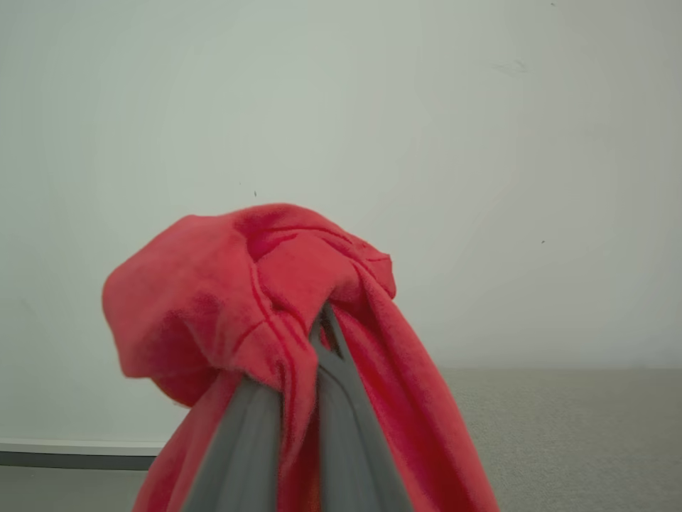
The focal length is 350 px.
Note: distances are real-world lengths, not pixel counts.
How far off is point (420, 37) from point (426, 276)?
41.7cm

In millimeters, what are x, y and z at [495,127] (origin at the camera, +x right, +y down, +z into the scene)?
(271, -226, 637)

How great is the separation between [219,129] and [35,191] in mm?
316

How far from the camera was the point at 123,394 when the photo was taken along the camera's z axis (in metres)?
0.634

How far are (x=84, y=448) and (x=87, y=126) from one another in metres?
0.623

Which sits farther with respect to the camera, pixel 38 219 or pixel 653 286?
pixel 653 286

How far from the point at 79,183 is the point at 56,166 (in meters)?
0.042

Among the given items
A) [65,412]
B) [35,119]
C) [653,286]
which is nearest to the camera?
[35,119]

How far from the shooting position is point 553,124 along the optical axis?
0.654m

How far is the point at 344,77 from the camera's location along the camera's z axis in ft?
1.865

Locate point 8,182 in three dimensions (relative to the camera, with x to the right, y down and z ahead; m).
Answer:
(-0.536, -0.119, 0.497)

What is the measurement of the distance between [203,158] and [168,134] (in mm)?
66

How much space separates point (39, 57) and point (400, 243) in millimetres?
660

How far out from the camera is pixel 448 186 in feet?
2.154

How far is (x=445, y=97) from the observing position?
0.610 m

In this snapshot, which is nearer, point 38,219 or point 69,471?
point 38,219

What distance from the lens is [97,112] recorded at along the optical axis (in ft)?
1.646

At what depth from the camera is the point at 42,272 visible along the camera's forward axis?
1.779 ft

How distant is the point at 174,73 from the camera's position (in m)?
0.512

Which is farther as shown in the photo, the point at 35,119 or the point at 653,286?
the point at 653,286

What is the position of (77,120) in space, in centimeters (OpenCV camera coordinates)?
(-41.3, -21.3, 49.8)

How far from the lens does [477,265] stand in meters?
0.712

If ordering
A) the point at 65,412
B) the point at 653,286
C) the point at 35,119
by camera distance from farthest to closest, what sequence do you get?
the point at 653,286, the point at 65,412, the point at 35,119
